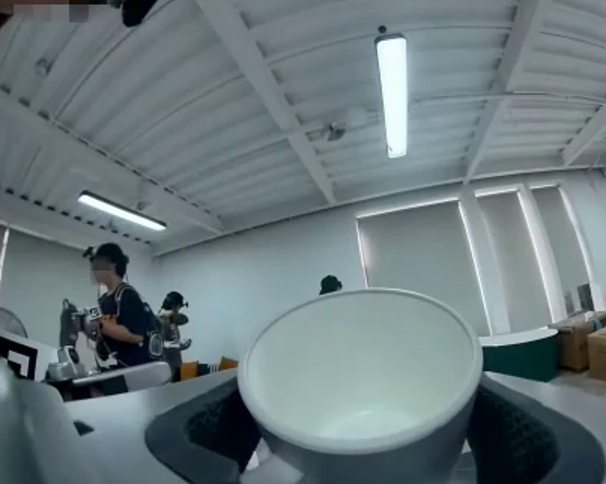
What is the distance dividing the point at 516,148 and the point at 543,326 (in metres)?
2.782

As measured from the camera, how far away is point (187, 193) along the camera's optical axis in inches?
131.60

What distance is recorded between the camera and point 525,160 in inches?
96.25

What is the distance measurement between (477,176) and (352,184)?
195.6 centimetres

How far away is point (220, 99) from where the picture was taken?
198.0cm

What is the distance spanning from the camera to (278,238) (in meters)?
3.954

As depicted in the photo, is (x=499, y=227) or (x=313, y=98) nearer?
(x=313, y=98)

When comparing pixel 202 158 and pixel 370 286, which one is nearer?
pixel 202 158

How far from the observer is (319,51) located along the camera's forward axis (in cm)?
156.1

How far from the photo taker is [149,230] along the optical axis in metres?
4.356

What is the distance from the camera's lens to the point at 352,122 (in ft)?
6.162

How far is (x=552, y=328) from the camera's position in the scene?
5.535ft

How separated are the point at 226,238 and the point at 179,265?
1.260 metres

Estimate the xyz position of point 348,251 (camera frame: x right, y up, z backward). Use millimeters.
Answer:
(688, -149, -3471)

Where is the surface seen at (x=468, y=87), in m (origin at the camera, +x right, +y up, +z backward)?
(1.537, 1.611, -1.665)

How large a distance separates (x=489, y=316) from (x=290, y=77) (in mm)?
3789

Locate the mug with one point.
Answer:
[361,406]

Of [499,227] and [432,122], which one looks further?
[499,227]
